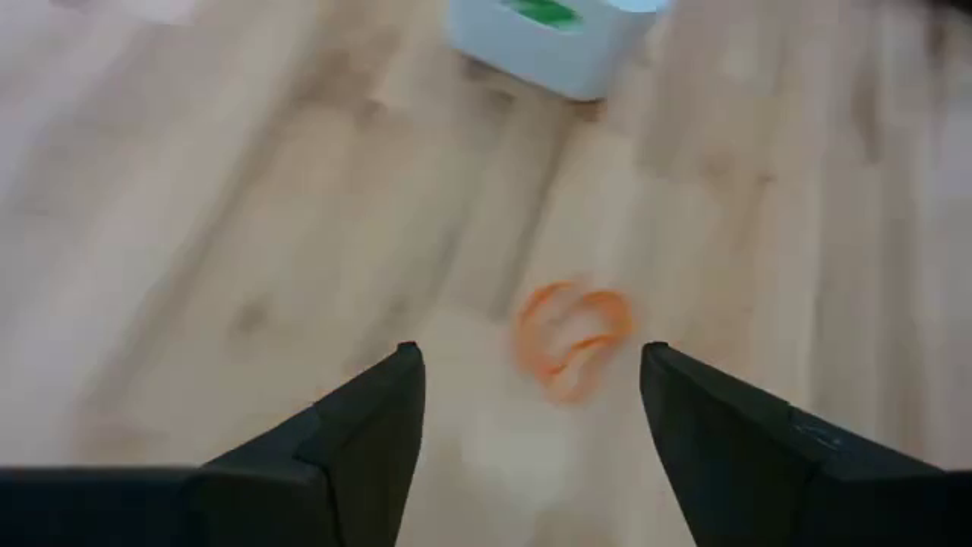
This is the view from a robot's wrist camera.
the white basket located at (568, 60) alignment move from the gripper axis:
0.04m right, 0.08m up
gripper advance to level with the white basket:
0.23m
